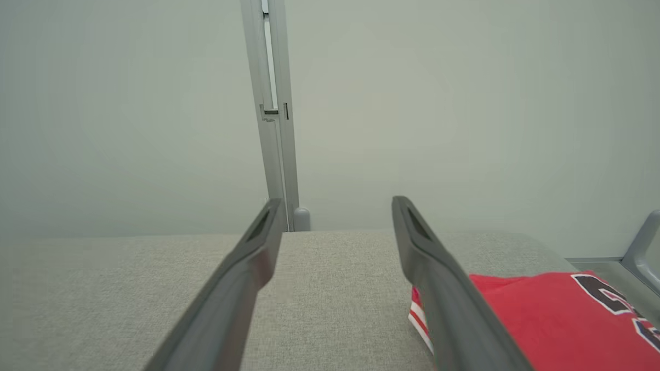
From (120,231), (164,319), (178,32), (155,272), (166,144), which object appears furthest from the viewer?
(120,231)

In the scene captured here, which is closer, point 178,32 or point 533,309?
point 533,309

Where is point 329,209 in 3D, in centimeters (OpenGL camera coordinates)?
(-0.2, -6.0, -69.7)

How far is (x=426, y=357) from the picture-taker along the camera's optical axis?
22.9 centimetres

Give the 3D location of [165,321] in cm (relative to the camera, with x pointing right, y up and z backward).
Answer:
(-15.9, -13.2, -25.8)

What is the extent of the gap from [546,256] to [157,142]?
75.3cm

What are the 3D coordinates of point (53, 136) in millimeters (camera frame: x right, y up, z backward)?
(-635, 113, -589)

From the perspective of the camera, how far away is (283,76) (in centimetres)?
55.8

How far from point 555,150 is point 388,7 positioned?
50.3 cm

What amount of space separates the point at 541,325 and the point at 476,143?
0.498 meters

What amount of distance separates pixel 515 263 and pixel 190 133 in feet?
2.108

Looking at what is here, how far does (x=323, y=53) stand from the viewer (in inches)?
21.30

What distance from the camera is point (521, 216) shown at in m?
0.699

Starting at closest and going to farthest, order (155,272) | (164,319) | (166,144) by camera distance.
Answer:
(164,319), (155,272), (166,144)

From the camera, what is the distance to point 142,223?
27.28 inches

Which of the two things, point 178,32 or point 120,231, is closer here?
point 178,32

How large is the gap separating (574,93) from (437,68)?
31.1 cm

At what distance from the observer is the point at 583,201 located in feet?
2.239

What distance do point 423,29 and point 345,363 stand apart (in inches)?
22.39

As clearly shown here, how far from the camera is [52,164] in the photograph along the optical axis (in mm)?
620

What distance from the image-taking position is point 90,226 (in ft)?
2.279

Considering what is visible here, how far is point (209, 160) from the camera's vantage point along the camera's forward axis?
2.057ft

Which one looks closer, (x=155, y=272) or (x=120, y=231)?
(x=155, y=272)
